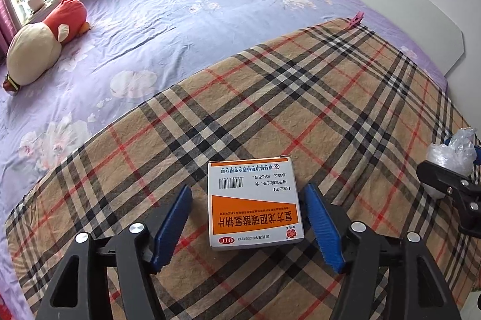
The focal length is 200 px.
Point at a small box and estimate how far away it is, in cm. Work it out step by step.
Pixel: (252, 195)
Edge pixels: (208, 206), (298, 199)
Apparent size = sqrt((298 - 208)^2 + (206 - 199)^2) = 90 px
Actual size ≈ 5.0 cm
Distance = focal length * actual size / apparent size = 200 * 5.0 / 90 = 11.1 cm
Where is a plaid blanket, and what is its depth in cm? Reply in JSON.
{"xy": [328, 95], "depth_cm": 17.2}
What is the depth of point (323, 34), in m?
0.230
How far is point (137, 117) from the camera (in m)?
0.150
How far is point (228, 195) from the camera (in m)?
0.109
